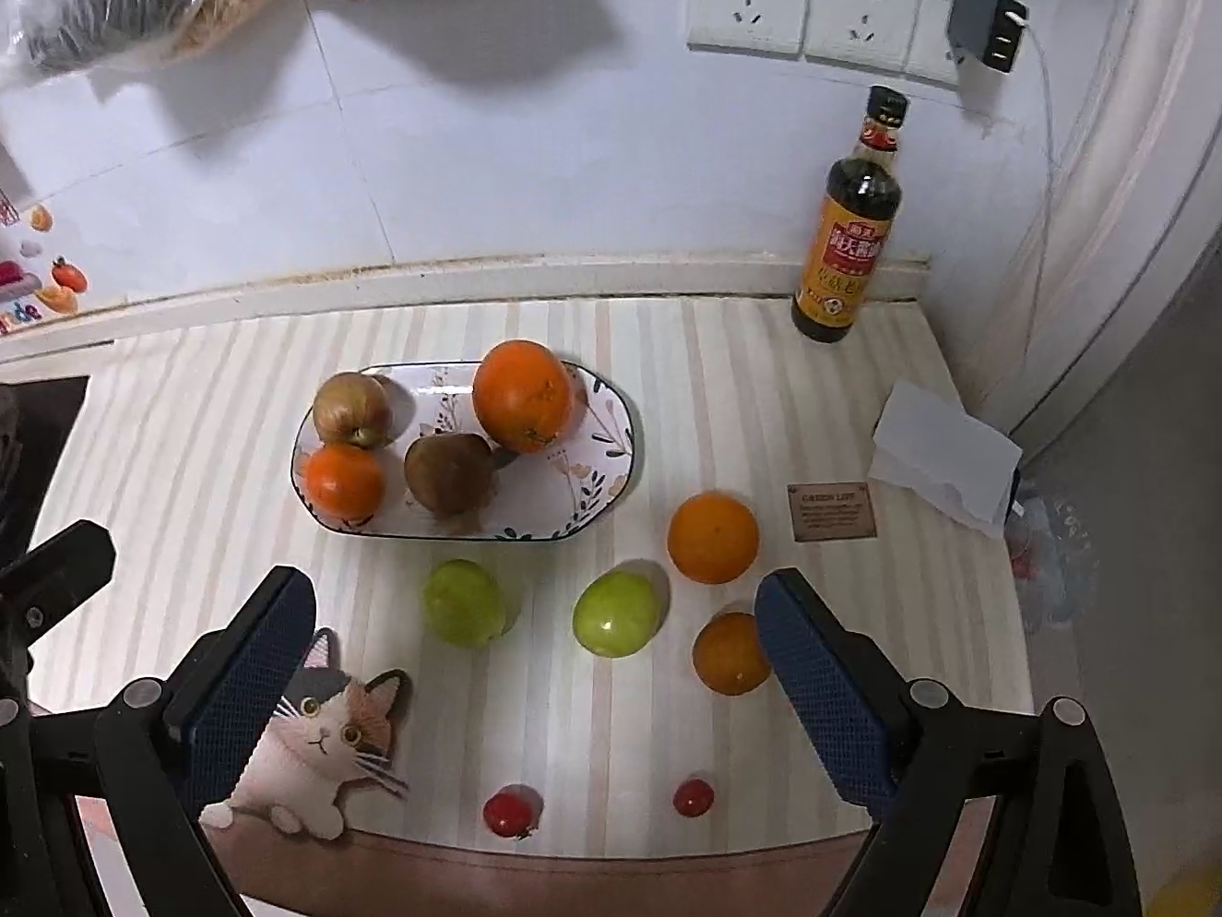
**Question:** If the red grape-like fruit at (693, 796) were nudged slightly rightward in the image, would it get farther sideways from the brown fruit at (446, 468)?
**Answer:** yes

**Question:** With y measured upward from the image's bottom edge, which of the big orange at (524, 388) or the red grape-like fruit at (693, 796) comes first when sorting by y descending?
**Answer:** the big orange

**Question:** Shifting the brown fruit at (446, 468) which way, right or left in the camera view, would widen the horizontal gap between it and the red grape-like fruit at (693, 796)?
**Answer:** left

